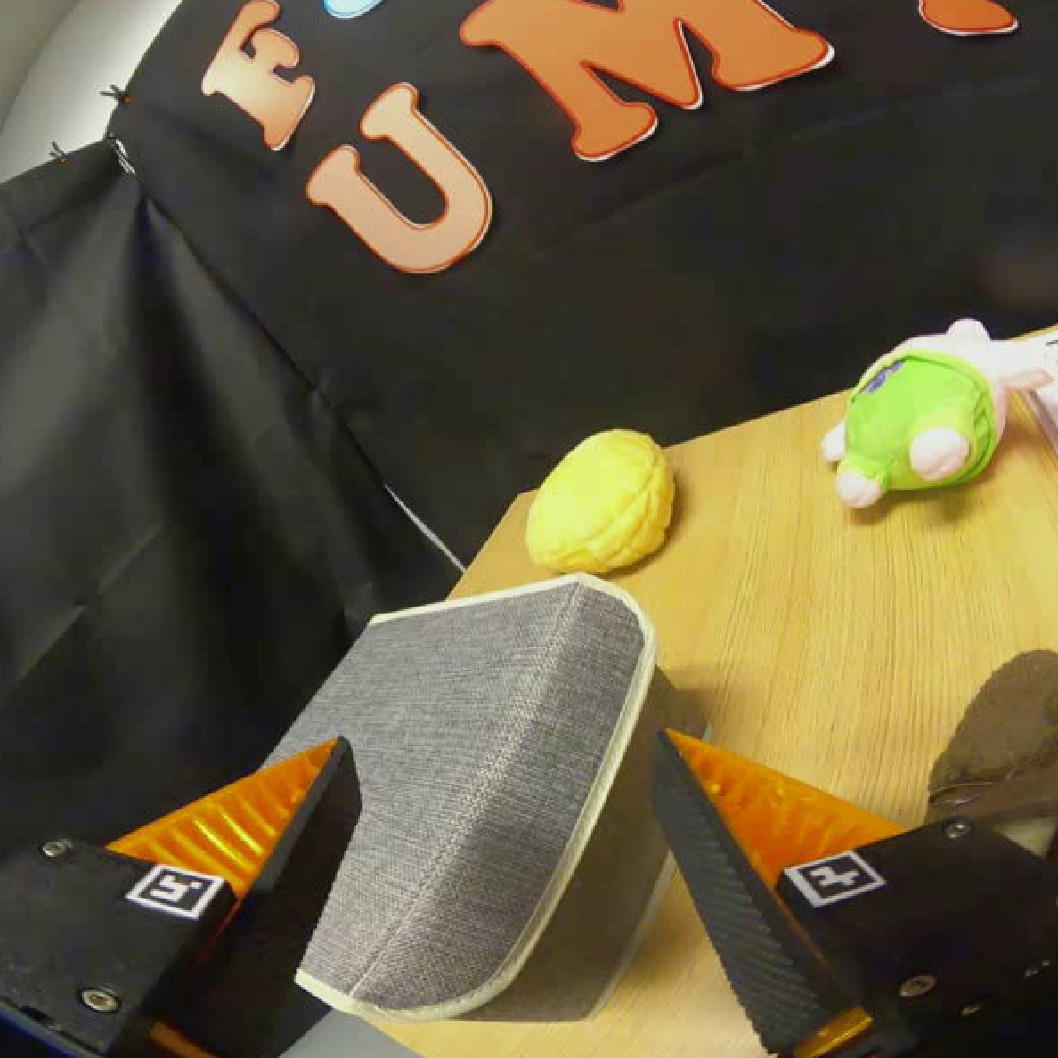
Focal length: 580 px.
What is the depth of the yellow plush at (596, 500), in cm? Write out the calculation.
Physical span ≈ 13.7 cm
Opposite edges: (536, 497), (672, 504)
Apparent span = √((672 - 536)² + (504 - 497)²) = 136 px
Depth = focal length · physical span / apparent span = 580 · 13.7 / 136 = 58.4 cm
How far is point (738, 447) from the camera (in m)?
0.61
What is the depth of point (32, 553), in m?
0.73
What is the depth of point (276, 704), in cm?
90.3
